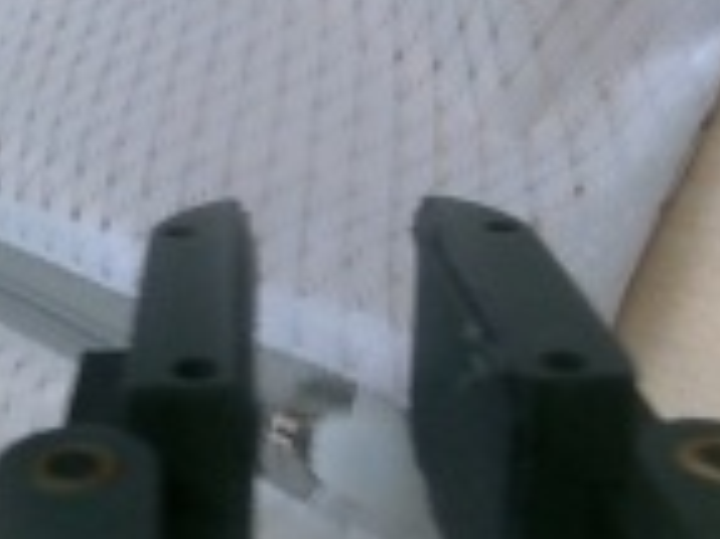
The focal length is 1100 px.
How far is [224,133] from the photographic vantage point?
0.634ft

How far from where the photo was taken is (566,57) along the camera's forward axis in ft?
0.508

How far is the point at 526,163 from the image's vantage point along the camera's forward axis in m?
0.154

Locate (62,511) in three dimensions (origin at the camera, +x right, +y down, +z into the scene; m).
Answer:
(-0.017, 0.014, 0.063)

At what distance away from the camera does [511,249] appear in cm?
9.3

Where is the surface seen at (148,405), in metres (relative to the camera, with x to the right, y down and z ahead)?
(-0.014, 0.009, 0.074)

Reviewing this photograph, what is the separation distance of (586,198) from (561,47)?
0.072 ft

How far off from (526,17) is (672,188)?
32 mm

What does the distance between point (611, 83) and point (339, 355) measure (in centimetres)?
5.3

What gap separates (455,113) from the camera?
0.542 feet

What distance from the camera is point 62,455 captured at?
6.8 centimetres

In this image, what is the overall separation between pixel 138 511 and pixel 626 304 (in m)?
0.103

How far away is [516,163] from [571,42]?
0.72 inches

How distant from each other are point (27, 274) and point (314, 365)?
79mm

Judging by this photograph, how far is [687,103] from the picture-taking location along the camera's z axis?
150mm

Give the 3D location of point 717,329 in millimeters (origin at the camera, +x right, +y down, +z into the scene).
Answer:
(46, 8, 148)

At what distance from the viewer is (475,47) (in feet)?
0.544

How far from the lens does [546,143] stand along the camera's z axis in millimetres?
153
